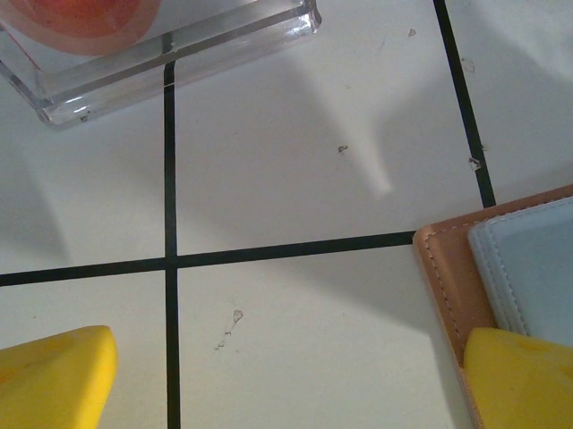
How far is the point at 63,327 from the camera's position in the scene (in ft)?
0.361

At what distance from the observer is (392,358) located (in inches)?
3.90

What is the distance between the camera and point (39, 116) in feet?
0.421

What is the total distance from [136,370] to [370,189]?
0.090 m

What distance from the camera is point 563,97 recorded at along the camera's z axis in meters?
0.113

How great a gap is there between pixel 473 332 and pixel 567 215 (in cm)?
4.1

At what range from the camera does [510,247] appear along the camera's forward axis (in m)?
0.097

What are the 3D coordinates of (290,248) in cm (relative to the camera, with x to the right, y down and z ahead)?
(0.2, 1.0, 10.9)

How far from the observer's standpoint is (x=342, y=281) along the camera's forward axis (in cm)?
10.5

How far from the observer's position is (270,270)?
0.108 metres

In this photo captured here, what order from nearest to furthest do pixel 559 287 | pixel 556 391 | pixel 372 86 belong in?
1. pixel 556 391
2. pixel 559 287
3. pixel 372 86

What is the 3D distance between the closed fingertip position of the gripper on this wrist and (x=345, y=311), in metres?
0.020

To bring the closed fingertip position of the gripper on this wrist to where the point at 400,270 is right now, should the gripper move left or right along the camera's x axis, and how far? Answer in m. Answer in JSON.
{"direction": "right", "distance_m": 0.033}

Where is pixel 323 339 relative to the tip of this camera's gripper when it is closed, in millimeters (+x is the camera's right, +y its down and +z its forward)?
(10, 1, 8)

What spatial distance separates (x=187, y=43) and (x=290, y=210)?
0.245 feet

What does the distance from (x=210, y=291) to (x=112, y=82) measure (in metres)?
0.086

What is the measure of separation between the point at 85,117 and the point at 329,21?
9.5 centimetres

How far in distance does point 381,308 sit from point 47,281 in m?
0.106

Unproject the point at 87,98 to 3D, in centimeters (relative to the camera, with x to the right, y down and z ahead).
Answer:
(-7.3, -4.3, 12.9)

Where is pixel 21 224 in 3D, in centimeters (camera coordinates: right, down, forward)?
(-9.0, 0.3, 12.0)

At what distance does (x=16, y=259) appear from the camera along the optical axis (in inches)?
4.60

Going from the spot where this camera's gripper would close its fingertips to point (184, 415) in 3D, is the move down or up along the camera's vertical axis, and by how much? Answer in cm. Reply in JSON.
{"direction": "down", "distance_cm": 2.3}

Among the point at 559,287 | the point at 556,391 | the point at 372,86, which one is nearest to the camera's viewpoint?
the point at 556,391

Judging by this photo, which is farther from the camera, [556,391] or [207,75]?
[207,75]

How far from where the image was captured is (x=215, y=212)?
11.4 cm

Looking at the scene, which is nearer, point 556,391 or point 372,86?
point 556,391
